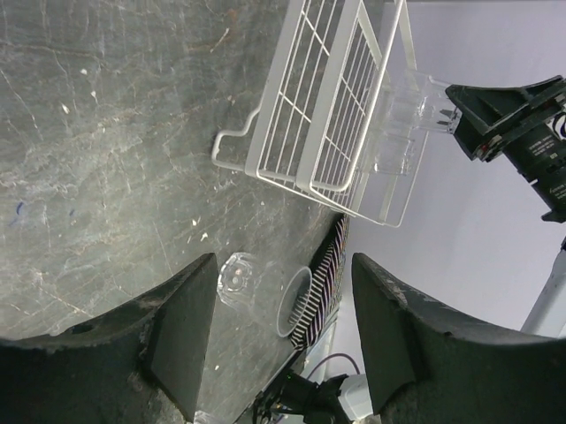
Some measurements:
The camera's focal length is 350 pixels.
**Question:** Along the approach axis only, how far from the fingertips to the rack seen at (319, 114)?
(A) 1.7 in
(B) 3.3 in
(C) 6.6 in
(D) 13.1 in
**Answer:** C

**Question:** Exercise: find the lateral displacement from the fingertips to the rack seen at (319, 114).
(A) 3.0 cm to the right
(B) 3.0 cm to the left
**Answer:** A

